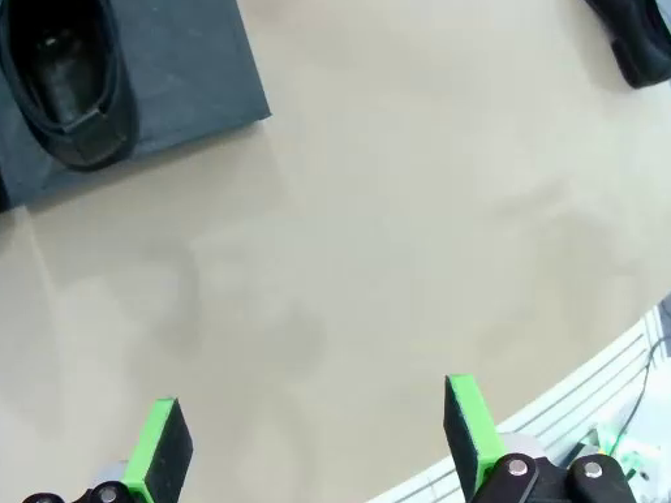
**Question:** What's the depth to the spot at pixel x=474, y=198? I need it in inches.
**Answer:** Estimated at 17.6 in.

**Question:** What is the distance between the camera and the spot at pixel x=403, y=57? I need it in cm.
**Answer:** The depth is 44.9 cm.

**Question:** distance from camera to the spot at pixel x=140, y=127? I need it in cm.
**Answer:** Maybe 32.0 cm.

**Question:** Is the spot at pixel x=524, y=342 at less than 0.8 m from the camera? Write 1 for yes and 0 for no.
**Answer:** 1

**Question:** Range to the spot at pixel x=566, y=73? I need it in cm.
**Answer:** Its depth is about 48.6 cm.

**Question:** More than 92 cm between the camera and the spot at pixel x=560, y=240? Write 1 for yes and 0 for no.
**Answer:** 0

